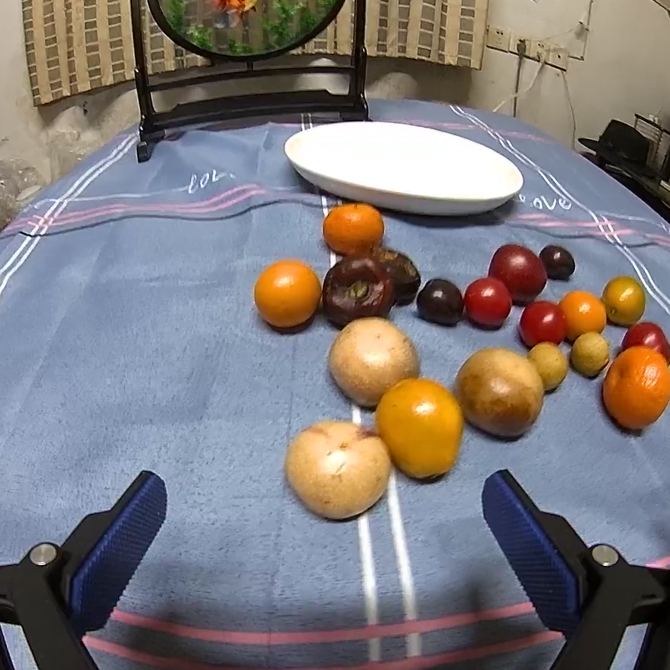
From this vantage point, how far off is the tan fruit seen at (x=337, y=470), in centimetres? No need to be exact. 14 centimeters
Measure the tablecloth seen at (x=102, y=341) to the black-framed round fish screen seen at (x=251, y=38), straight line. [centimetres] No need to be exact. 52 centimeters
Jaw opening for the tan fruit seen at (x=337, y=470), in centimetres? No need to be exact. 4 centimeters
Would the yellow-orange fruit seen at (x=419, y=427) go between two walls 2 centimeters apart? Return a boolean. false
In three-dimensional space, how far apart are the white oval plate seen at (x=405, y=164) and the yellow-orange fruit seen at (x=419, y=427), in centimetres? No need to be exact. 37 centimeters
